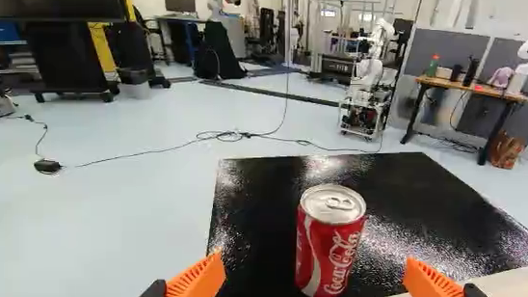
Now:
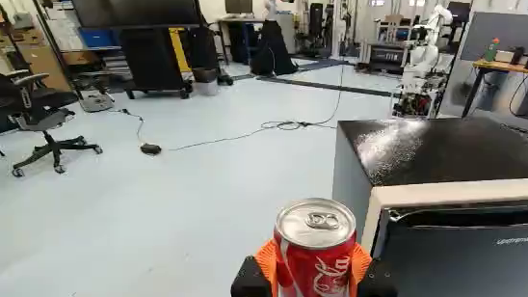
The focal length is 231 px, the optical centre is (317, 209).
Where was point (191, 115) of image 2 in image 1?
[112, 122]
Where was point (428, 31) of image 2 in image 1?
[371, 44]
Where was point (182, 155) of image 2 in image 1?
[91, 172]
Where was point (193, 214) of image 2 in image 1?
[85, 256]
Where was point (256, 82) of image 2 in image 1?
[197, 86]
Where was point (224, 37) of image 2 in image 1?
[164, 35]
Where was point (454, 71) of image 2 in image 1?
[399, 85]
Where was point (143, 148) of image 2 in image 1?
[37, 166]
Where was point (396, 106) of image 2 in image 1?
[344, 118]
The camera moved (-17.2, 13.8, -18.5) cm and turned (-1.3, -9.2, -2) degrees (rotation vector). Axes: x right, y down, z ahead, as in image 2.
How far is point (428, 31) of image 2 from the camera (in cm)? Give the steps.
Same point in image 1: (371, 44)
Lens distortion: small
With the camera's turn undone = (371, 44) rotated by (1.3, 9.2, 2) degrees = (420, 29)
Disparity in x = 420 - 428 = -8 px, too small to triangulate
Estimated depth ~ 238.5 cm
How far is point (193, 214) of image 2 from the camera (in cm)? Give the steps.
Same point in image 1: (85, 256)
Lens distortion: too large to triangulate
Estimated depth ~ 150.9 cm
